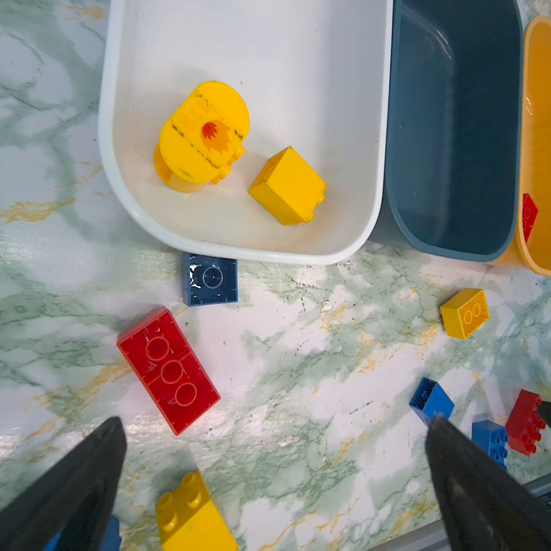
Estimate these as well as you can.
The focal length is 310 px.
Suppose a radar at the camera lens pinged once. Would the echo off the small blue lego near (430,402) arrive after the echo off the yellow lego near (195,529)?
yes
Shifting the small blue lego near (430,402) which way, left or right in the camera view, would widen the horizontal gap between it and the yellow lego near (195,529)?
right
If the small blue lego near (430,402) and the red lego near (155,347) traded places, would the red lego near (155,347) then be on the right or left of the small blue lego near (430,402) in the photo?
right
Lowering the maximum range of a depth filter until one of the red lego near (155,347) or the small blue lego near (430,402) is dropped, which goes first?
the small blue lego
